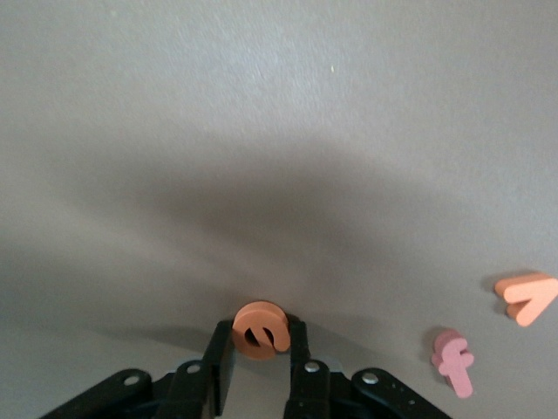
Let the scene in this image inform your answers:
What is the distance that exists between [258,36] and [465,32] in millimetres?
79

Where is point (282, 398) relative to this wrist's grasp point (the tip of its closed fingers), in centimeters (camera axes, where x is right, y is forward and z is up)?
(1.1, 0.2, -2.9)

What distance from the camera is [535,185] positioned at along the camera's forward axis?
0.472 ft

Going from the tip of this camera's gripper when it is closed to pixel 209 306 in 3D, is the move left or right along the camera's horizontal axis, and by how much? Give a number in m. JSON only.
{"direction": "left", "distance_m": 0.022}

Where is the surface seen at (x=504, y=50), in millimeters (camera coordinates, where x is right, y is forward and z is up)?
(86, 130, 63)

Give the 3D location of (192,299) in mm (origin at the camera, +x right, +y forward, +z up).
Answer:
(-40, 152, -39)

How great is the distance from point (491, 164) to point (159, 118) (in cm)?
13.7

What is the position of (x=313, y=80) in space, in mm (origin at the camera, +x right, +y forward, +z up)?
(12, 131, 51)

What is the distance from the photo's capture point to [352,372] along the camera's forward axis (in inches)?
6.46

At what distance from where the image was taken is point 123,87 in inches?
5.08

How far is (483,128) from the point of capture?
0.450ft

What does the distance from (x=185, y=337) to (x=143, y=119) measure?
98 mm

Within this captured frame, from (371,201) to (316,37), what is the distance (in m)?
0.068

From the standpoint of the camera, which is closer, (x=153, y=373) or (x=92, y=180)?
(x=92, y=180)

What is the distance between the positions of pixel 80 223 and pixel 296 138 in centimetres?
9.7

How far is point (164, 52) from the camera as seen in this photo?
0.126 metres

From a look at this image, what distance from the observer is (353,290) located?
0.502 ft

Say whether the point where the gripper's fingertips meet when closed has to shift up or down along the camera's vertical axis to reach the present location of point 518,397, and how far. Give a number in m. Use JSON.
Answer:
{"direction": "down", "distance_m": 0.032}

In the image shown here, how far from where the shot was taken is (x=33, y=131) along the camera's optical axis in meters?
0.132

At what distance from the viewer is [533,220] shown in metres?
0.148

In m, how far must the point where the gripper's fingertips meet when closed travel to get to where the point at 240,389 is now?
0.026

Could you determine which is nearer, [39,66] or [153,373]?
[39,66]

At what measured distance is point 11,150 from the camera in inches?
5.25

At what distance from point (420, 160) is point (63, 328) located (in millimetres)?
175

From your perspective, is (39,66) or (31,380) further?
(31,380)
